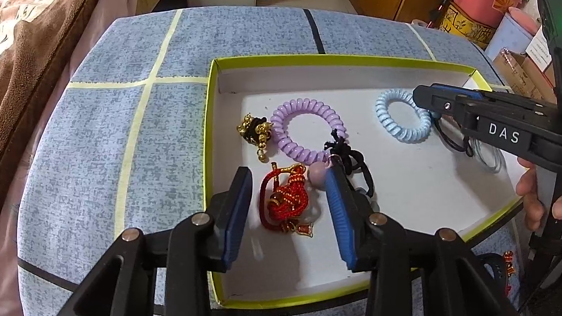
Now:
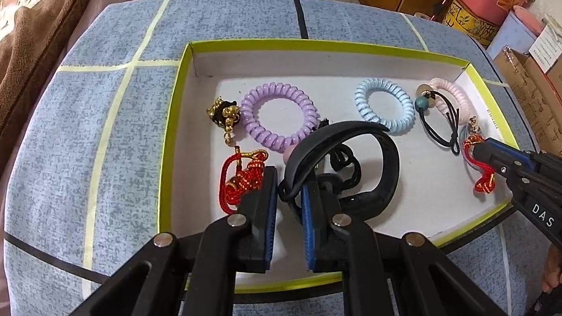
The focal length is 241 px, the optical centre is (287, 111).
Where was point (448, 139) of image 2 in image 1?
[461, 144]
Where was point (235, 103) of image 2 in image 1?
[265, 119]
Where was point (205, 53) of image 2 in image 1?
[231, 70]
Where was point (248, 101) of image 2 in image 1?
[277, 117]
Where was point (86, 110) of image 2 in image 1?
[103, 129]
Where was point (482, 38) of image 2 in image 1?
[479, 42]
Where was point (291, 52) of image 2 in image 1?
[313, 67]
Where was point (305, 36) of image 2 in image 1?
[322, 50]
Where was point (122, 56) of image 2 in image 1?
[137, 72]
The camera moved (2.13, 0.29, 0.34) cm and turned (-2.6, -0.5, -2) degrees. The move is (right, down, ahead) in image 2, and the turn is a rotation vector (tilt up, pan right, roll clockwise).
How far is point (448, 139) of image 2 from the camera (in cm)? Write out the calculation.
Match in image 1: (461, 144)
Lens distortion: too large to triangulate
Depth by eye ≈ 17.5 cm
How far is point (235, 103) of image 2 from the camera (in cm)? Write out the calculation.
Match in image 1: (265, 119)
Lens distortion: small
Without the rotation = (265, 119) rotated by (2.6, 0.5, 2) degrees = (267, 107)
Disparity in x = 267 - 235 = 32 px
Pixels from centre = 267 - 287 = -20 px
Depth = (focal length · move right - pixels from centre · move ahead) / disparity = (241 · 2.13 - (-20) · 0.34) / 32 = (513.33 - (-6.8)) / 32 = 520.13 / 32 = 16.3 cm
